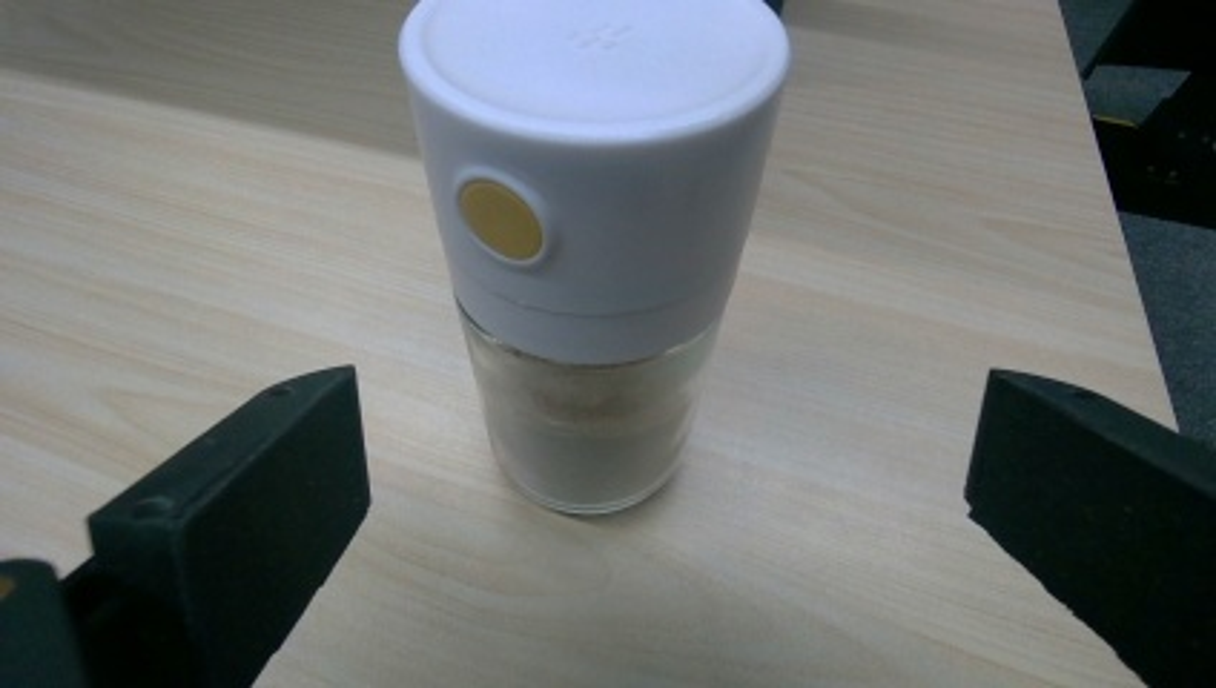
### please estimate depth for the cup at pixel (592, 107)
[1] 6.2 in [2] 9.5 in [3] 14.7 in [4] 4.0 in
4

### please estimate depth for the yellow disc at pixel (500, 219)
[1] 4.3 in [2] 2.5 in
1

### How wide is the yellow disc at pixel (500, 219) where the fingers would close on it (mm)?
17 mm

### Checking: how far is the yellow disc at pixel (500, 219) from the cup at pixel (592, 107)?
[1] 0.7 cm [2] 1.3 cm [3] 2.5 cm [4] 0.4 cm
3

